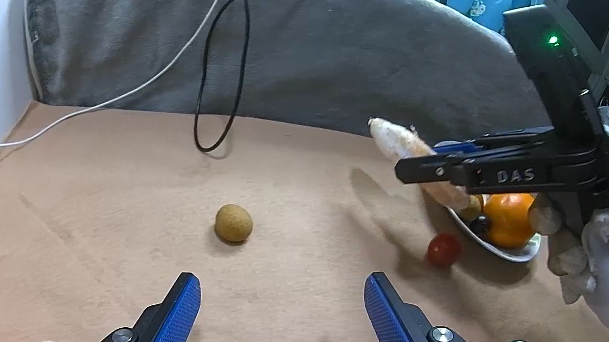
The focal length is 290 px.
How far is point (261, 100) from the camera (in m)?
0.303
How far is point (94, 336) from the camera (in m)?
0.133
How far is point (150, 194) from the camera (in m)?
0.215
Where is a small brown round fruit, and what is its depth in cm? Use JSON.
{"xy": [234, 222], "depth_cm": 19.5}
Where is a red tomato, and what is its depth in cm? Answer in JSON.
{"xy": [444, 249], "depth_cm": 21.6}
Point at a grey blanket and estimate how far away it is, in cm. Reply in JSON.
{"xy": [288, 36], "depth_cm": 25.2}
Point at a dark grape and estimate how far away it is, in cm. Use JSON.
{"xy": [482, 223], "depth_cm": 23.8}
